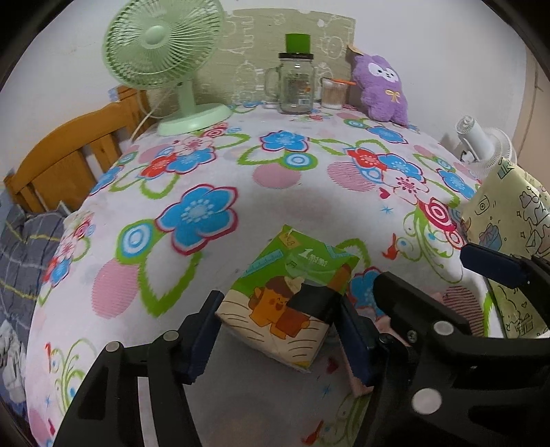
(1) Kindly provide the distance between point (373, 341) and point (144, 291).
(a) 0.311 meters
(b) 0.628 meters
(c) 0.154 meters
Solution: c
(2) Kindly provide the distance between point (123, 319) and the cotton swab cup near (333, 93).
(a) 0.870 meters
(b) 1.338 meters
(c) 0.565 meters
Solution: c
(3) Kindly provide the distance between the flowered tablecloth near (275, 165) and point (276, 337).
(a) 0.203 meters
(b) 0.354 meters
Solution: a
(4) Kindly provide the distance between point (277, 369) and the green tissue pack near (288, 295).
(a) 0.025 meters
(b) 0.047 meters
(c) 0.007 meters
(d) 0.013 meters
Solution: b
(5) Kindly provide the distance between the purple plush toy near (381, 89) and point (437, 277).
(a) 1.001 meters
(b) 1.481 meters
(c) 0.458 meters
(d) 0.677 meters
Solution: c
